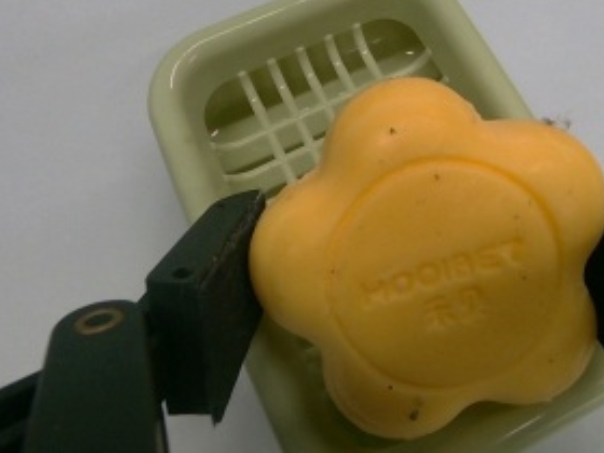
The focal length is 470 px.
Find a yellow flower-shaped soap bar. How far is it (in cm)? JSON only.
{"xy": [426, 242], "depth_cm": 7.0}
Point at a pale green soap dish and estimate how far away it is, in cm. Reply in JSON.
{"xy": [253, 83], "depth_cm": 13.1}
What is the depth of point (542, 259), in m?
0.071
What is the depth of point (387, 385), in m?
0.074
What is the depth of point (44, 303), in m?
0.132
